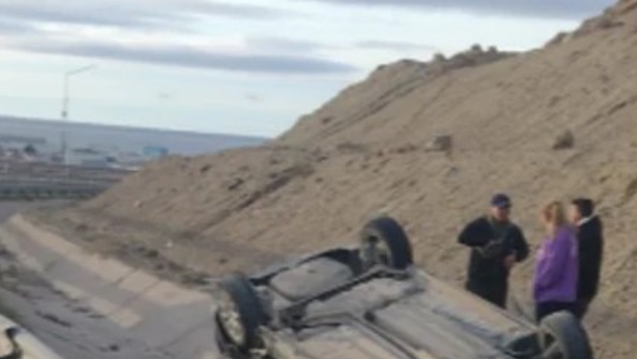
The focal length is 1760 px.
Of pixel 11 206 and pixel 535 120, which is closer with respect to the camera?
pixel 535 120

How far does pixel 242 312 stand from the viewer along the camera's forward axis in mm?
9216

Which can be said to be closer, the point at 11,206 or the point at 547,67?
the point at 547,67

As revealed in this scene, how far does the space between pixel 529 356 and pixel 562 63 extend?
26244 mm

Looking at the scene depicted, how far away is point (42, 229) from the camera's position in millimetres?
41294

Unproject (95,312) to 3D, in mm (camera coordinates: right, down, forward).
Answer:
(-3109, 1850, 24373)

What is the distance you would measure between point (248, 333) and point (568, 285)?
416 centimetres

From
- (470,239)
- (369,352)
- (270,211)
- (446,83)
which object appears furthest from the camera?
(446,83)

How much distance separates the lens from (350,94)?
5346 centimetres

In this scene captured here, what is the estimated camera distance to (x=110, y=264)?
2861 centimetres

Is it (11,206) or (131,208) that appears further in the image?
(11,206)

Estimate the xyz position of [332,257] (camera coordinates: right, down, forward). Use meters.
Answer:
(0.08, 0.46, 10.28)

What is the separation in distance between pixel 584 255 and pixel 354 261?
310cm

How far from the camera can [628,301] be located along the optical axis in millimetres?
15775

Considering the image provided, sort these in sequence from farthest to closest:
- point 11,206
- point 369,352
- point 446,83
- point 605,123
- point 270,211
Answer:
1. point 11,206
2. point 446,83
3. point 270,211
4. point 605,123
5. point 369,352

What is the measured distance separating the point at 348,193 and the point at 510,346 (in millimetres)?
20472

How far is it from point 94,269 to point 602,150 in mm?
9833

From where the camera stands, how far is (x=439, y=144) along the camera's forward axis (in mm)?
30656

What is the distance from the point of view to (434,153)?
2914 centimetres

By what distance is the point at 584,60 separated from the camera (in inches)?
1325

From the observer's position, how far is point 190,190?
41.6m

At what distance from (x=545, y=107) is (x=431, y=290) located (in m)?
22.6

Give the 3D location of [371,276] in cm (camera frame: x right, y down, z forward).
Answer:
(29, 54, 976)
